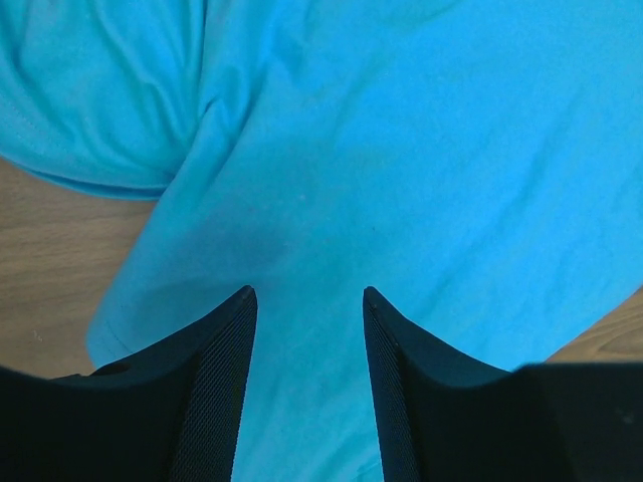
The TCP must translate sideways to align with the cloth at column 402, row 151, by 5 cm right.
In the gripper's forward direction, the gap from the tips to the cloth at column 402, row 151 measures 9 cm.
